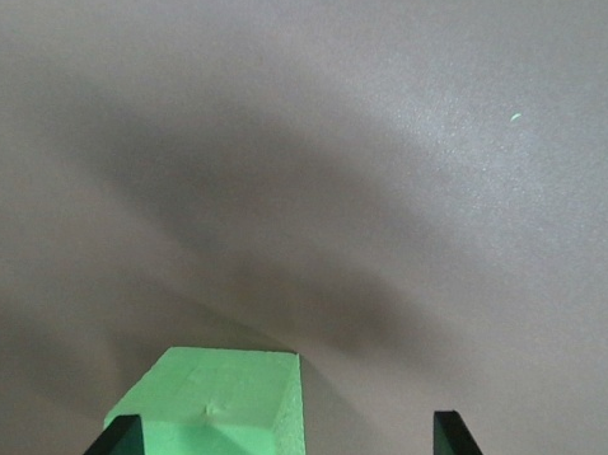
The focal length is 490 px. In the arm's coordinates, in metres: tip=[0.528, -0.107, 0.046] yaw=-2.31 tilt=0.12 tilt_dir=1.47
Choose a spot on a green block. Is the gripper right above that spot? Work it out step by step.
Green block: at (219, 409)
Where the gripper would land: (295, 400)
Error right in the image ~ -0.024 m
Error up in the image ~ 0.001 m
Image right, in the arm's axes = (cos(yaw), sin(yaw)) = (cos(-2.31), sin(-2.31)) = (-0.674, -0.739)
Image up, in the arm's axes = (-sin(yaw), cos(yaw)) = (0.739, -0.674)
Move = error right * image right + error up * image up = -0.024 * (-0.674, -0.739) + 0.001 * (0.739, -0.674) = (0.017, 0.017) m
New position = tip + move = (0.528, -0.107) + (0.017, 0.017) = (0.545, -0.090) m
Length of the move = sqrt(0.017**2 + 0.017**2) = 0.024 m
Lined up (within 0.02 m)? 0.024 >= 0.02, so no
